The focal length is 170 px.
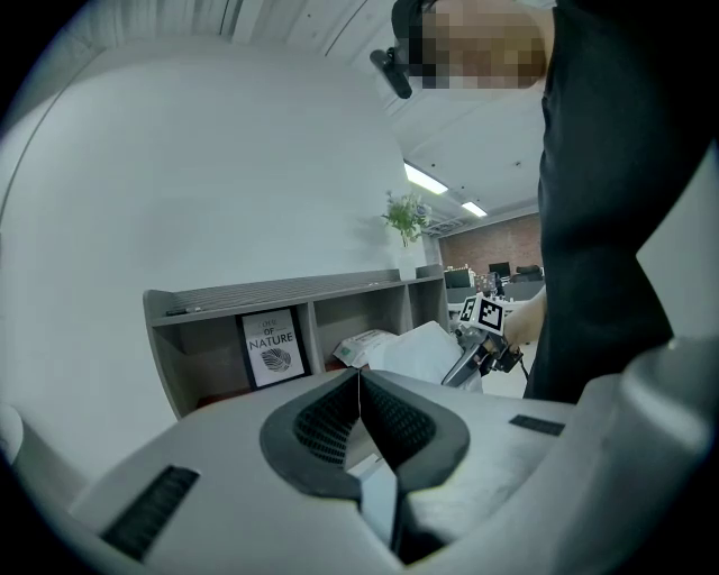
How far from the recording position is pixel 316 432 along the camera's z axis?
0.216 ft

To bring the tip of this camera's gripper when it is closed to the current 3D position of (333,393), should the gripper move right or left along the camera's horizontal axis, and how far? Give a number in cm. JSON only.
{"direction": "left", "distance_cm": 2.2}

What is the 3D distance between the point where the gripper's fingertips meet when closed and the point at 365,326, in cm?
48.8

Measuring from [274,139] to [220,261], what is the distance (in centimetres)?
44.2

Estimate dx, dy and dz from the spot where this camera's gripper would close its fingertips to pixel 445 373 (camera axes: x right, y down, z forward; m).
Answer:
(0.162, 0.118, 0.185)

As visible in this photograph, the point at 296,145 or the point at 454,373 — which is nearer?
the point at 454,373

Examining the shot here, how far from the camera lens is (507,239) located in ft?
12.103

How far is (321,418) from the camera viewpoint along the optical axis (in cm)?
7.1

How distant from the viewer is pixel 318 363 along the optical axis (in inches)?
13.98

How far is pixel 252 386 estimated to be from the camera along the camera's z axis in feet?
1.074

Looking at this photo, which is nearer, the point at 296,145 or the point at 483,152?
the point at 296,145

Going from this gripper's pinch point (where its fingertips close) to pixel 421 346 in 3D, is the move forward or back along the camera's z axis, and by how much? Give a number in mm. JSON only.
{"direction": "forward", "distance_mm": 212}

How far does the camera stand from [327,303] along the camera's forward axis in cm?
51.7

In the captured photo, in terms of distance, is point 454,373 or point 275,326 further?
point 275,326

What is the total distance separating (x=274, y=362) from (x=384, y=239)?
22.43 inches

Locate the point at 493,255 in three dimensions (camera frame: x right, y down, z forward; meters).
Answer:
(3.756, -0.884, 4.000)

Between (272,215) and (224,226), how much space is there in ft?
0.437

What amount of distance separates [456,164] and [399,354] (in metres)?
2.994

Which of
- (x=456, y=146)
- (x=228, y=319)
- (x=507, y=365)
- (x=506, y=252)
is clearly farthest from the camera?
(x=506, y=252)

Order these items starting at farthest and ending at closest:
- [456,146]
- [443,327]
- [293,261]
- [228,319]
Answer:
[456,146] > [443,327] > [293,261] > [228,319]

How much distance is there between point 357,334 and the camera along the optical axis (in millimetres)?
568

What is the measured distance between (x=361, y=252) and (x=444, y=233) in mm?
5172

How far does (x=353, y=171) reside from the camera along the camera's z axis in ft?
1.987

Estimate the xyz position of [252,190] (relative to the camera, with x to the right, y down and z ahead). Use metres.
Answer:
(-0.300, -0.272, 0.394)

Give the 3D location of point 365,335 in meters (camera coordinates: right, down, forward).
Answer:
(0.021, 0.156, 0.536)

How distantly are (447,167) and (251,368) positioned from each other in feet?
10.398

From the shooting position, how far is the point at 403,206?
53.3 cm
